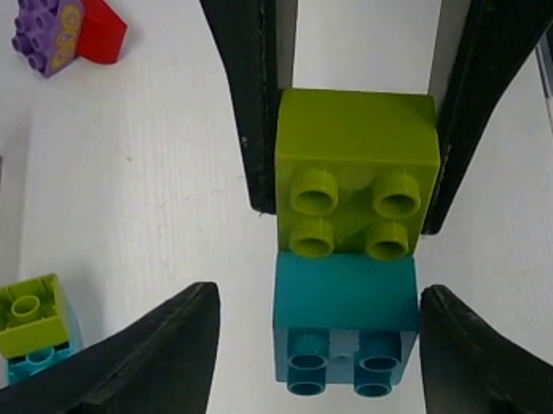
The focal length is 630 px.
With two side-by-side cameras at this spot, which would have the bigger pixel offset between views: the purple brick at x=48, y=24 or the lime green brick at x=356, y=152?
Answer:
The lime green brick
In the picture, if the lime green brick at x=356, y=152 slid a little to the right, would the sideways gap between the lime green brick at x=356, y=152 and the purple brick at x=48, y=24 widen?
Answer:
Yes
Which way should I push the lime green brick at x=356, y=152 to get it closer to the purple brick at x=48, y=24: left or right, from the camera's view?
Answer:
Left
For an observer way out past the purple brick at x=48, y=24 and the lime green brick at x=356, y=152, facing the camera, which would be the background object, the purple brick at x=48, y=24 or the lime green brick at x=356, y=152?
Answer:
The lime green brick
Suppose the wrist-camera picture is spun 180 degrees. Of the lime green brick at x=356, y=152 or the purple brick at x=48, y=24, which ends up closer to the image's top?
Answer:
The lime green brick
